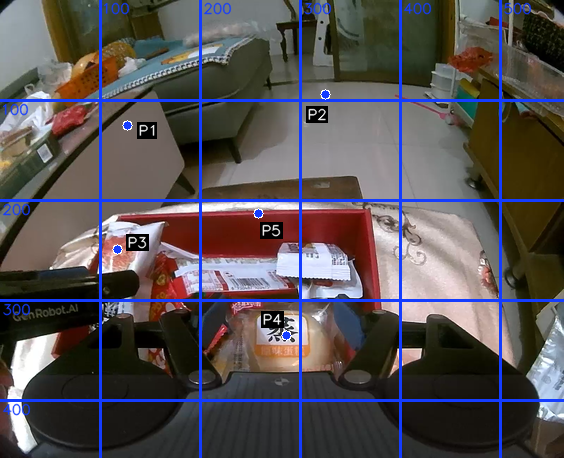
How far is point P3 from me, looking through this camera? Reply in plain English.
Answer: Estimated at 185 mm.
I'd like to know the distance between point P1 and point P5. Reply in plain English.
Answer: 483 mm or so.
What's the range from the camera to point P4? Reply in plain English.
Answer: Somewhere near 164 mm.
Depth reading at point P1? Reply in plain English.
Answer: Roughly 494 mm from the viewpoint.
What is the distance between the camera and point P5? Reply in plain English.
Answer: Roughly 244 mm.
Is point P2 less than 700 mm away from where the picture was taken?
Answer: no
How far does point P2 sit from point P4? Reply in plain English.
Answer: My estimate is 1474 mm.
